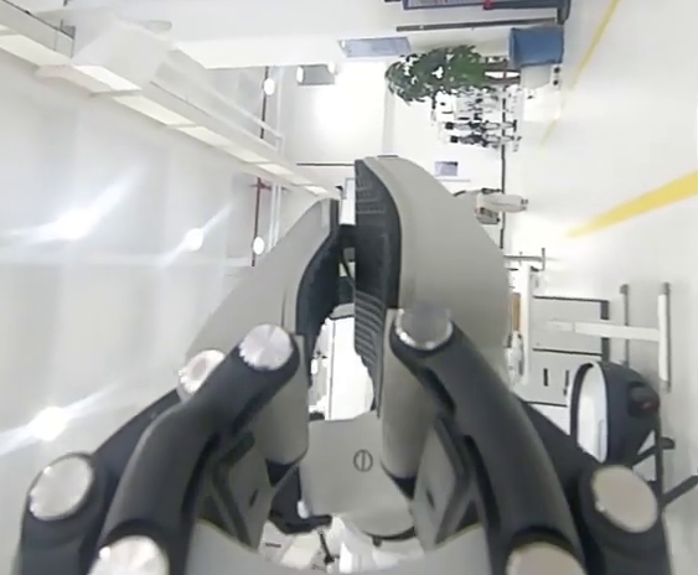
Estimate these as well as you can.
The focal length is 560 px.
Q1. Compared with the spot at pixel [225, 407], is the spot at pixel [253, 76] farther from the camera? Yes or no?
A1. yes

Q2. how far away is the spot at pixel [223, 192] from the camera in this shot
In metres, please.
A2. 7.26

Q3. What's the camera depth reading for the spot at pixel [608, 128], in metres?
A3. 3.52

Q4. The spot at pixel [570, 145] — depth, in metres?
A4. 4.56

